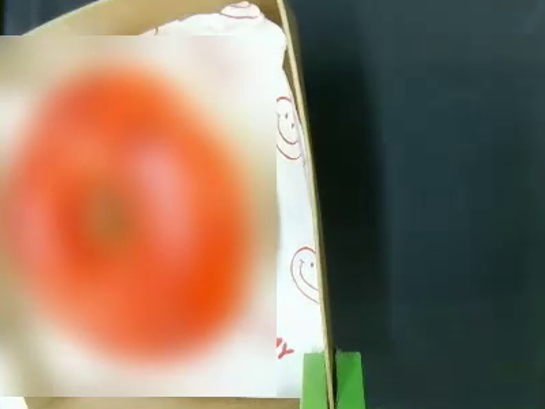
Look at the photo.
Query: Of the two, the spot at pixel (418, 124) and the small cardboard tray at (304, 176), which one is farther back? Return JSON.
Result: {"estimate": "spot at pixel (418, 124)"}
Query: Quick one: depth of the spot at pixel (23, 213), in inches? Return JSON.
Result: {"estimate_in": 5.8}
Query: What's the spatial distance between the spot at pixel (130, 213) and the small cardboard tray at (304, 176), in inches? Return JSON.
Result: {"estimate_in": 2.0}
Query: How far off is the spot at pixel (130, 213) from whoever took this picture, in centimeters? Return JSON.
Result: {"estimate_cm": 13.9}
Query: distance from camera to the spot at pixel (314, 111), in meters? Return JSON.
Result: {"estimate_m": 0.187}
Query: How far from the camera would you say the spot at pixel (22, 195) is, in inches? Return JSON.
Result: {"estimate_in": 5.7}
